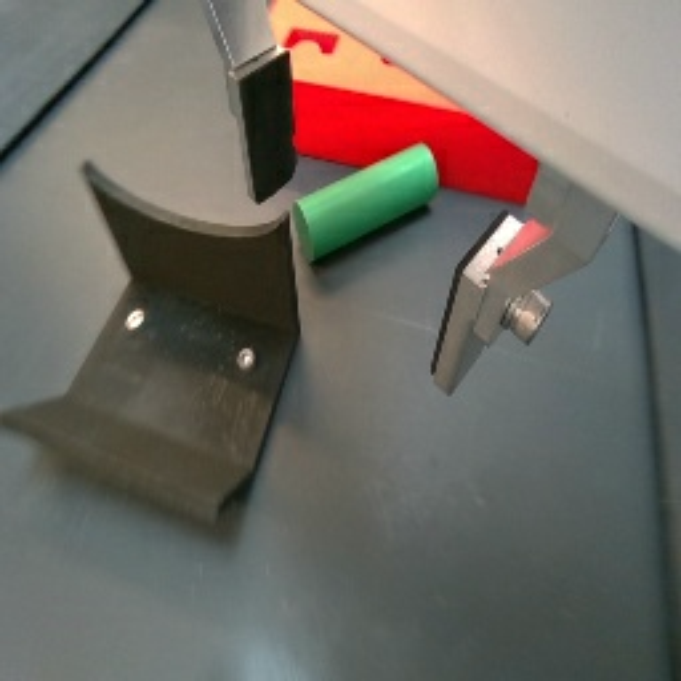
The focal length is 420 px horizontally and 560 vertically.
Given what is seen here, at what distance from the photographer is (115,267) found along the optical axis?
0.958 ft

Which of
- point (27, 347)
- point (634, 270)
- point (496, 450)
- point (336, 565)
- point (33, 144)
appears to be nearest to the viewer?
point (336, 565)

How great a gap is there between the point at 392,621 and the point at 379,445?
66mm

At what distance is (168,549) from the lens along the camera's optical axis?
20.7 cm

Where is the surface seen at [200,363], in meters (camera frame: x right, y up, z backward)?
(-0.079, -0.010, -0.247)

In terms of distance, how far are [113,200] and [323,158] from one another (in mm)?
166

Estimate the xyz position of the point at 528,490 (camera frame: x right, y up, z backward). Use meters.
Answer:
(0.103, -0.060, -0.218)

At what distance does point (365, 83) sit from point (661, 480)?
0.848ft

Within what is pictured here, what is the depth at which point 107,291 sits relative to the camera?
11.11 inches

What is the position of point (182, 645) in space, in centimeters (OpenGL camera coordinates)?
(-6.9, -10.5, -18.9)

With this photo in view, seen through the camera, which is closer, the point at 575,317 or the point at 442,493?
the point at 442,493

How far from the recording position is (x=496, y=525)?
210 mm

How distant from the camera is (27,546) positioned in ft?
0.686

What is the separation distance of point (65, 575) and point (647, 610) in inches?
10.98

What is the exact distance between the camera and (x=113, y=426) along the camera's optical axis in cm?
22.0

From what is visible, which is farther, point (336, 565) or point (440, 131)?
point (440, 131)

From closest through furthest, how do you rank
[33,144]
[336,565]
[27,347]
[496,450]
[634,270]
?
[336,565]
[496,450]
[27,347]
[634,270]
[33,144]

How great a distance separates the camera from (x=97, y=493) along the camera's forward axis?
22.1cm

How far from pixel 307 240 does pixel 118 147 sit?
19.6cm

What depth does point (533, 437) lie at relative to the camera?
231 millimetres

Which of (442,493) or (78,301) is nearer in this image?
(442,493)

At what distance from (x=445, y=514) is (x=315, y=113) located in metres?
0.234

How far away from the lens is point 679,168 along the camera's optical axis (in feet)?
0.182
